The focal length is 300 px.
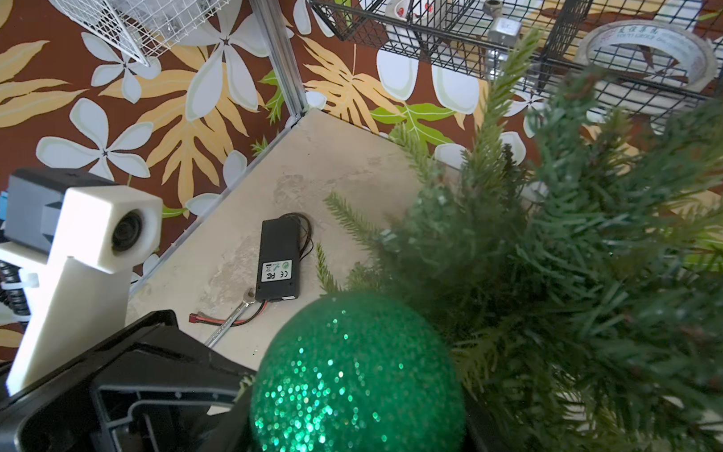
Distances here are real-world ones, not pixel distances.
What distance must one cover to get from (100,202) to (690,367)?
0.673 feet

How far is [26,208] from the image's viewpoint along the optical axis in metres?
0.116

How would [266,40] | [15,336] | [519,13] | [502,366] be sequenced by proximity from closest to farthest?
[502,366] → [519,13] → [15,336] → [266,40]

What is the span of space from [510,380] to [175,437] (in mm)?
155

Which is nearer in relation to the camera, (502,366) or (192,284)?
(502,366)

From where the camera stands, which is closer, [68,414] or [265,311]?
[68,414]

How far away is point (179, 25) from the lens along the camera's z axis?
32.6cm

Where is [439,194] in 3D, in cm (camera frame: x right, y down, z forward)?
(2.5, -0.9, 9.6)

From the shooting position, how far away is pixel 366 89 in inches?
23.27

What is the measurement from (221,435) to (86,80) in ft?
1.746

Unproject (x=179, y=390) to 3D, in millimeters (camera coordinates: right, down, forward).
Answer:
(-79, 66, 125)

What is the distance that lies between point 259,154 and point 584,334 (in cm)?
72.0

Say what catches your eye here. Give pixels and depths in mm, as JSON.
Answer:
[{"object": "green ornament", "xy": [355, 372], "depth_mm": 65}, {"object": "black battery box", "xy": [279, 265], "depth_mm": 495}]

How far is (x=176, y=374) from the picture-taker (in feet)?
0.424

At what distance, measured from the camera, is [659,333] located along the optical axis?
0.333 feet

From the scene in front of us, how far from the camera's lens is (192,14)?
1.082 ft

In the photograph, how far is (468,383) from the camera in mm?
120

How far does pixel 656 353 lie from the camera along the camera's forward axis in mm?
96
